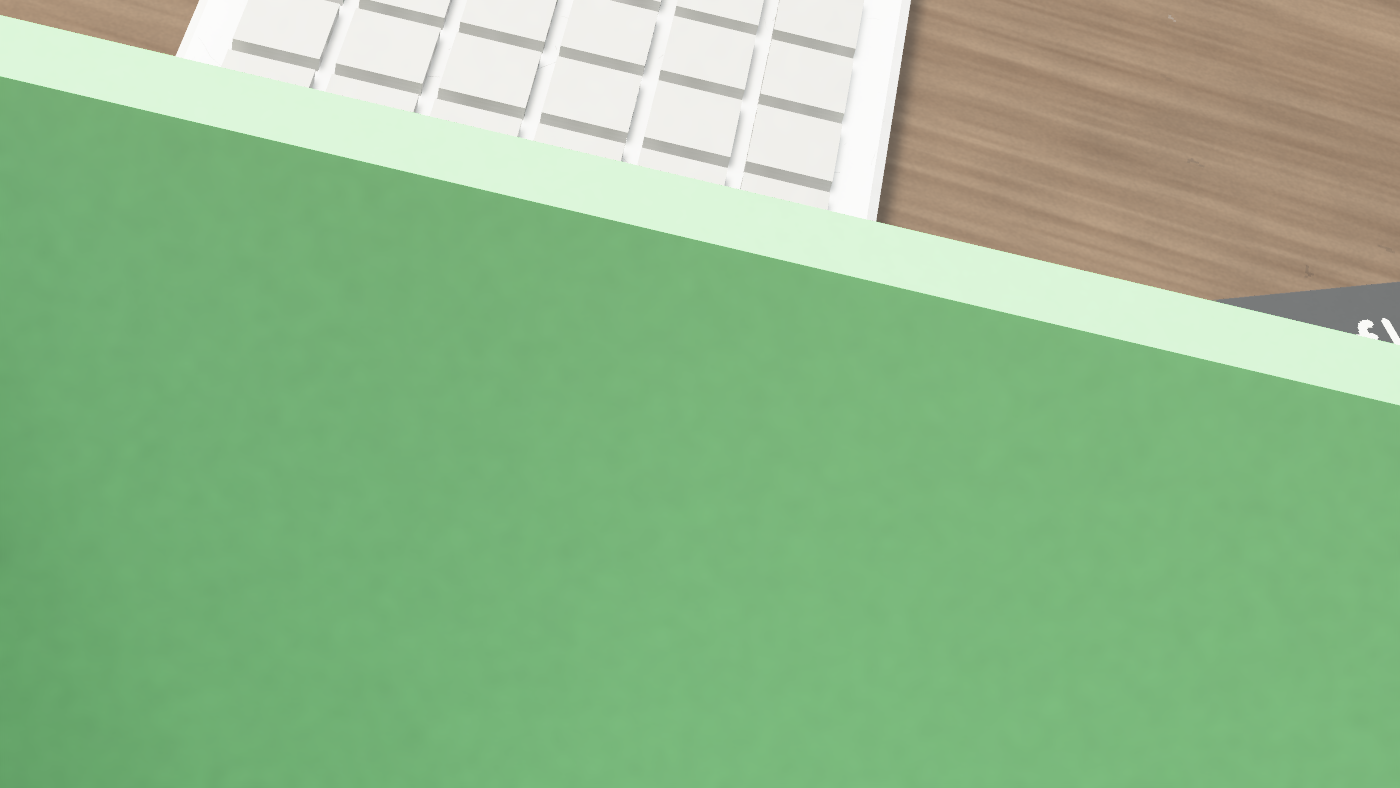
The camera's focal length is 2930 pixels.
distance from camera to the spot at <836, 10> (inches) ... 22.1
Euclidean the spot at <1211, 603>–the spot at <327, 174> (inches) ... 3.2
line length the spot at <2, 774> to the spot at <836, 10> (inches) ... 12.3
